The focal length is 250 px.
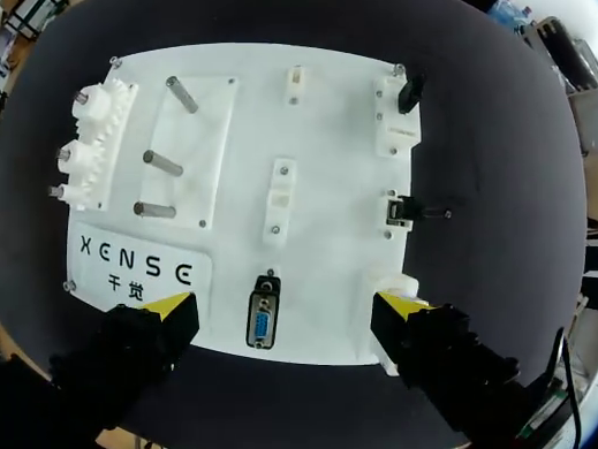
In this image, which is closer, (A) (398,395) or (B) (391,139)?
(B) (391,139)

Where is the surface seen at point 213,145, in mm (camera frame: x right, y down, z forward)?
(-60, -55, 158)

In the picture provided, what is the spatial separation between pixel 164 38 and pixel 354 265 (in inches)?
11.22

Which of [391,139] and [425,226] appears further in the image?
[425,226]

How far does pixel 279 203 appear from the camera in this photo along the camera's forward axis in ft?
0.525

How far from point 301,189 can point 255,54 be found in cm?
12.3

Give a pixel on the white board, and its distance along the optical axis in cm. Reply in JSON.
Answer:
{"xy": [320, 81], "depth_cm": 16.7}

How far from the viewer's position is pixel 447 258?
0.179 m

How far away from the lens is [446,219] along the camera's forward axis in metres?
0.179

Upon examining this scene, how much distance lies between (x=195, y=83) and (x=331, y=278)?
0.182 metres

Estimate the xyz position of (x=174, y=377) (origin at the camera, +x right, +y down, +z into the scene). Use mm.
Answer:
(-110, 140, 167)

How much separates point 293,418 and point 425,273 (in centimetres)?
17.7

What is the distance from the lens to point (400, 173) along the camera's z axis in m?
0.168

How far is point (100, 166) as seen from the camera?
14.9 centimetres

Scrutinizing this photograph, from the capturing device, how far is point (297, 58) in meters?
0.167

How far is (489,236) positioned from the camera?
0.182 m

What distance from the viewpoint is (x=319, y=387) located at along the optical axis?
0.174m

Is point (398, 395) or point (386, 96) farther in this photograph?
point (398, 395)
